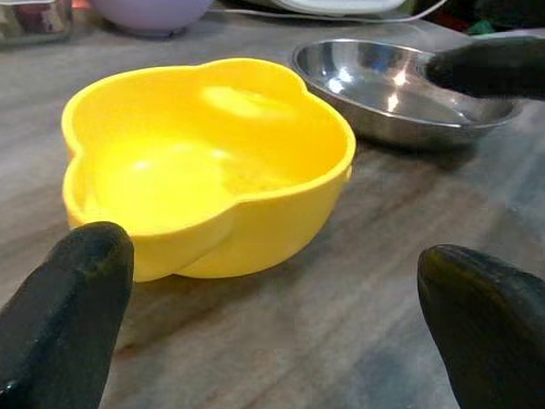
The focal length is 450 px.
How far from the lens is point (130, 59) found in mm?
353

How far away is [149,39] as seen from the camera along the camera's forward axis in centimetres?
39.8

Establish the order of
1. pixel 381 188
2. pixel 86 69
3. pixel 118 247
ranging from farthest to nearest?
1. pixel 86 69
2. pixel 381 188
3. pixel 118 247

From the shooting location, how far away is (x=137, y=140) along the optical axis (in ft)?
0.673

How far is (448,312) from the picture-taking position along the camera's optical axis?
9.0 centimetres

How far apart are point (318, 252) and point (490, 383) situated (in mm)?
124

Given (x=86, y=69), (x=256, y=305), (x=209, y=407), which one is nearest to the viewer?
(x=209, y=407)

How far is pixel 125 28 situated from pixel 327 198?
31.9 cm

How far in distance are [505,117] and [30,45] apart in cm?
34.7

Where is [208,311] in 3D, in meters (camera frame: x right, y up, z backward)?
(-0.024, -0.040, -0.163)

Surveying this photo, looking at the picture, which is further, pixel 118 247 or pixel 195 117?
pixel 195 117

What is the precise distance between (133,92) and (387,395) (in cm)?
15.7

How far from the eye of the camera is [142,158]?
0.208 m

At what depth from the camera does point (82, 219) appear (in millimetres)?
121

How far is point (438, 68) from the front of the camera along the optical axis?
25.2cm

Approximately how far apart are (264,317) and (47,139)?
163mm

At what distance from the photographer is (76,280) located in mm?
69

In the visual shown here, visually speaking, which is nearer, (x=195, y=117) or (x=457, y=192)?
(x=195, y=117)

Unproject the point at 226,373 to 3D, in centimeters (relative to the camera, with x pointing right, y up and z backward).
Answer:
(-1.5, -5.5, -14.4)

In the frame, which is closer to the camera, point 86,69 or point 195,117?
point 195,117

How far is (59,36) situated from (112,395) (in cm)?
32.8

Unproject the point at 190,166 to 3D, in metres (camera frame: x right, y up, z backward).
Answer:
(-0.040, 0.018, -0.218)

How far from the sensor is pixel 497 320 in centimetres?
7.4
